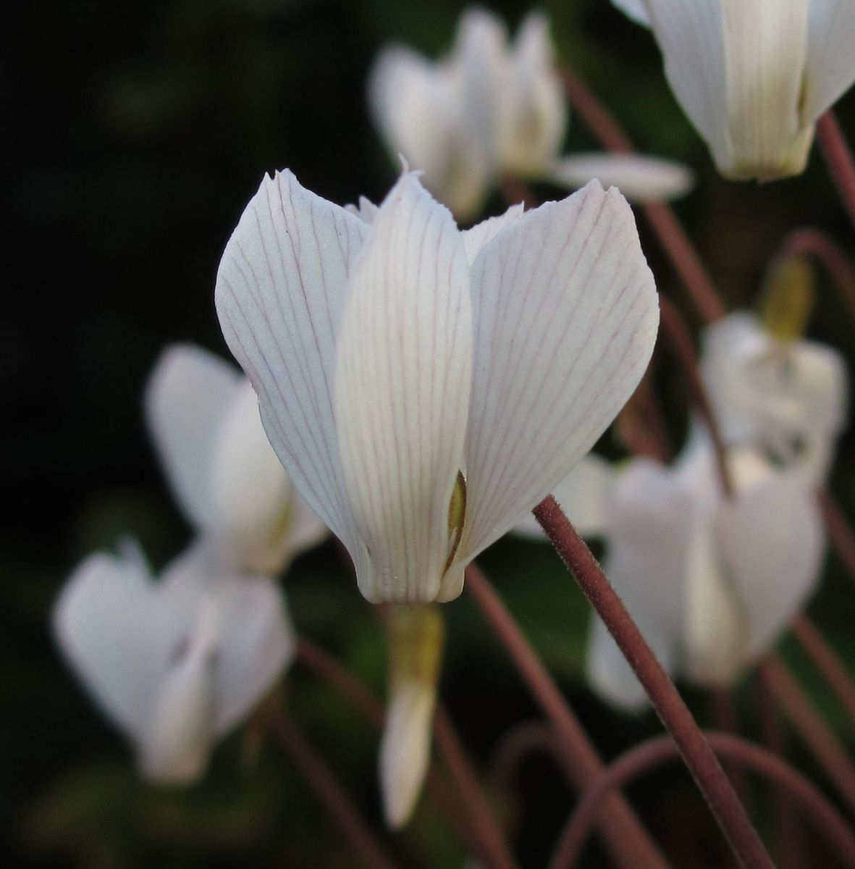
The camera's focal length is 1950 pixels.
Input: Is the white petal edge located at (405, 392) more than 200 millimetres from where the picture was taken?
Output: no
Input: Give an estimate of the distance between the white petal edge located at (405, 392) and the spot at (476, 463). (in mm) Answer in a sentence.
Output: Between the white petal edge located at (405, 392) and the spot at (476, 463), the distance is 6 millimetres.
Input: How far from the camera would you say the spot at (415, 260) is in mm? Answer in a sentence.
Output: Relative to the camera, the spot at (415, 260) sits at a depth of 89 millimetres.
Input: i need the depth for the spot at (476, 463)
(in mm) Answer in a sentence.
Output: In camera coordinates, the spot at (476, 463) has a depth of 95 millimetres.
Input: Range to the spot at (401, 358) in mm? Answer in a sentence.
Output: In camera coordinates, the spot at (401, 358) has a depth of 91 millimetres.
